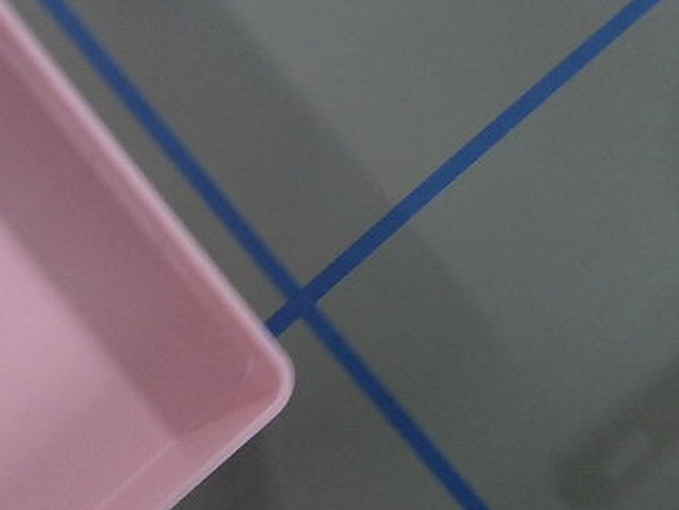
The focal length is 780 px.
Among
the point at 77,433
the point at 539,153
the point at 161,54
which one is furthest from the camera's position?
the point at 539,153

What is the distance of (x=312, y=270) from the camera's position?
0.393 m

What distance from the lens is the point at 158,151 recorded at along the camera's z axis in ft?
1.267

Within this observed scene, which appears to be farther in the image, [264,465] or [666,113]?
[666,113]

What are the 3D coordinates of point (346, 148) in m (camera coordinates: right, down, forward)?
(0.003, -0.055, 0.401)

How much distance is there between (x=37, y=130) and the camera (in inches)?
14.75

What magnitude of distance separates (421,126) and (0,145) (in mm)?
211

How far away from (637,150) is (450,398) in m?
0.166

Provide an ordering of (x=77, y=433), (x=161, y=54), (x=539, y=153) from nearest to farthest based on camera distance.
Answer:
(x=77, y=433), (x=161, y=54), (x=539, y=153)

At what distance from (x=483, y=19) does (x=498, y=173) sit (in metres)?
0.082

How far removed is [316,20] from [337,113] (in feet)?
0.162

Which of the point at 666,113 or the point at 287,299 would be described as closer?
the point at 287,299

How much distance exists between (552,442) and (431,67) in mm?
203

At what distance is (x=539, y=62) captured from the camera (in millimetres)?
421

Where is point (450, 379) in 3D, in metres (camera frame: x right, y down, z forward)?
(0.056, 0.063, 0.399)

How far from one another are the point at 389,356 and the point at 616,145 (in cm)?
16.5

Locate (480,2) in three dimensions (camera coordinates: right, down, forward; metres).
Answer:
(0.074, -0.133, 0.419)

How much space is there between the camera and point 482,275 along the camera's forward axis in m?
0.406

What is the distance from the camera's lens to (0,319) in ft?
1.201

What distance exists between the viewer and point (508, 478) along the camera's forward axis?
0.400m

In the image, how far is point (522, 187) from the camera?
1.358ft

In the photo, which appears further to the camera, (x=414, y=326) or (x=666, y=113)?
(x=666, y=113)

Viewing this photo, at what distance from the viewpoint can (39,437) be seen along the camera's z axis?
365mm
